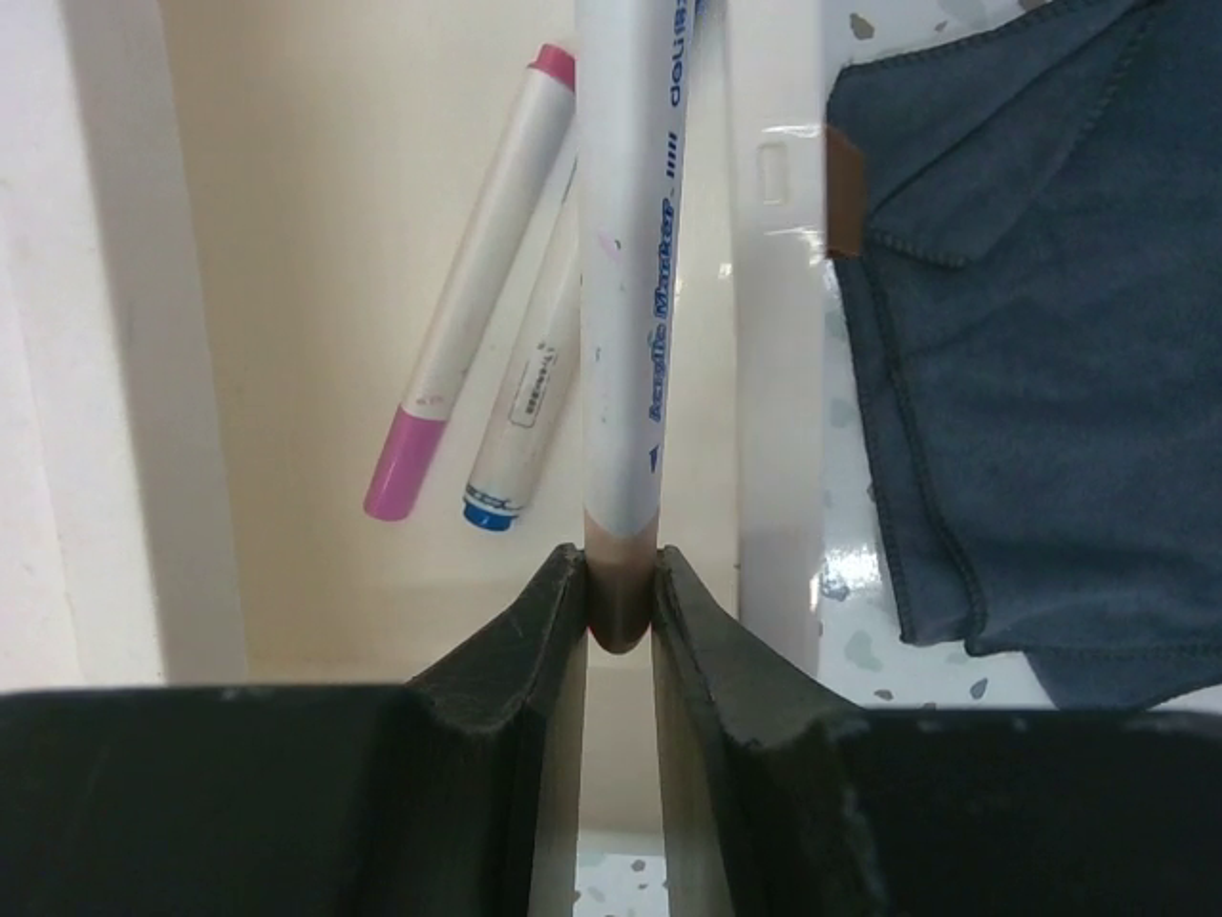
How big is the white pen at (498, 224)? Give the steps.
Physical size ≈ 12.3 cm
Edges: (383, 519), (566, 53)
Apparent size = sqrt((566 - 383)^2 + (519 - 53)^2) = 501 px
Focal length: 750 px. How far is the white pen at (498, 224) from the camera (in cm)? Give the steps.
Distance from the camera = focal length * physical size / apparent size = 750 * 12.3 / 501 = 18.4 cm
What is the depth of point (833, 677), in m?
0.362
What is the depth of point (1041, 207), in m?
0.286
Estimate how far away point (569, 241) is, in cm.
17.4
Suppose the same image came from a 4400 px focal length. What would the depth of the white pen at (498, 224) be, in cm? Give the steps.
Distance from the camera = focal length * physical size / apparent size = 4400 * 12.3 / 501 = 108.0 cm
